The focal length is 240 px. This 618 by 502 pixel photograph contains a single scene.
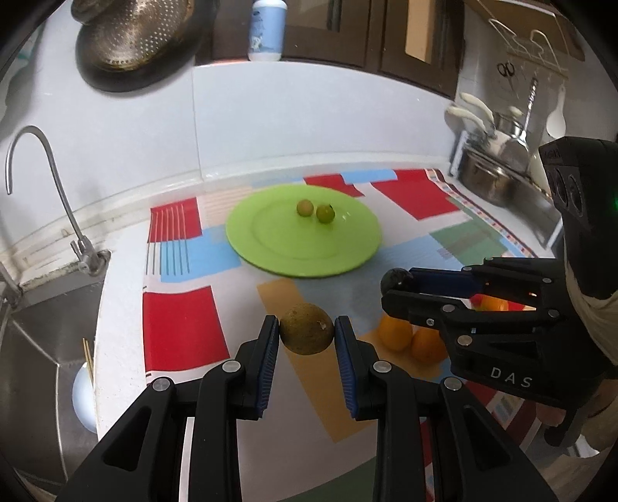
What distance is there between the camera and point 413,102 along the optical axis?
432 mm

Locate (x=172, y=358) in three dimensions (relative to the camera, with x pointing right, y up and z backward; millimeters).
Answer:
(-123, -88, -181)

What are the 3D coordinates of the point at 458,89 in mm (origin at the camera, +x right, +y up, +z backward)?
(502, 568, -502)

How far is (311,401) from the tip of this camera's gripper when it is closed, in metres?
0.091

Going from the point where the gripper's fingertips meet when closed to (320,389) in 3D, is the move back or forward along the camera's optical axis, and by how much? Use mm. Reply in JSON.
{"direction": "forward", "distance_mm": 51}

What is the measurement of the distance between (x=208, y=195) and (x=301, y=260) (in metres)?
0.220

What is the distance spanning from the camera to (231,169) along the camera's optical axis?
0.389 meters

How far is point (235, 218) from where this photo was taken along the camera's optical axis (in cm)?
32.3

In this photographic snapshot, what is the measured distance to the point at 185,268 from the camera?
0.272m

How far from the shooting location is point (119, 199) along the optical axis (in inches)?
12.29

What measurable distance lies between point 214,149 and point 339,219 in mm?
243

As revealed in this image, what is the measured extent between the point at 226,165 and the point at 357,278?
0.297 m

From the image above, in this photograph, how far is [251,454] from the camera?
0.134 meters

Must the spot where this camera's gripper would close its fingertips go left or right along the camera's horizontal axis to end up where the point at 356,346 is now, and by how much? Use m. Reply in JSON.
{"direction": "right", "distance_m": 0.021}

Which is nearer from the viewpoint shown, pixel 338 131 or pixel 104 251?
pixel 104 251

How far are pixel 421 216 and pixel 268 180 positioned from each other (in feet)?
0.976

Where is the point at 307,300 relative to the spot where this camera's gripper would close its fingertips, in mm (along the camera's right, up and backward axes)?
(1, -6, -121)

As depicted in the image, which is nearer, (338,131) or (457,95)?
(338,131)

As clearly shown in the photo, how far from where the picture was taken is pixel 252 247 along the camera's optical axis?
0.286 metres

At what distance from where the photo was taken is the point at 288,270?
10.14 inches

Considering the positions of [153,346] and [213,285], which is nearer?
[153,346]

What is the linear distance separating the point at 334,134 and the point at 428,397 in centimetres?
47.5

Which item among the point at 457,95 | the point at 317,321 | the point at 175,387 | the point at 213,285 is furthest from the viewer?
the point at 457,95

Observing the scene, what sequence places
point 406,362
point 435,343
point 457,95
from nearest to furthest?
point 435,343 → point 406,362 → point 457,95

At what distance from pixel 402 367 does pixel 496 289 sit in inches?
4.63

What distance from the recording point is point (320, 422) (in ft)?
0.521

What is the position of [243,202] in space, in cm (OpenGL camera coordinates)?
(-9.8, 9.3, -35.4)
